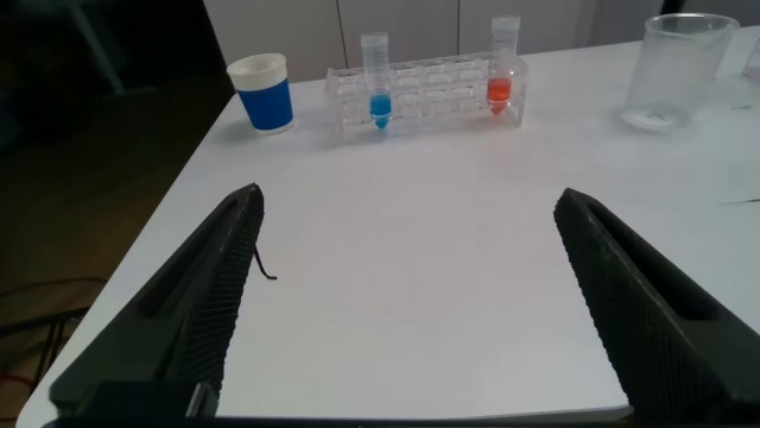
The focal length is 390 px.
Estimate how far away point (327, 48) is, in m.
1.307
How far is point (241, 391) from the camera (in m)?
0.261
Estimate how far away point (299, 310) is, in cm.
30.5
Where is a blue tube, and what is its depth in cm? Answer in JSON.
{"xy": [379, 82], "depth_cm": 45.0}
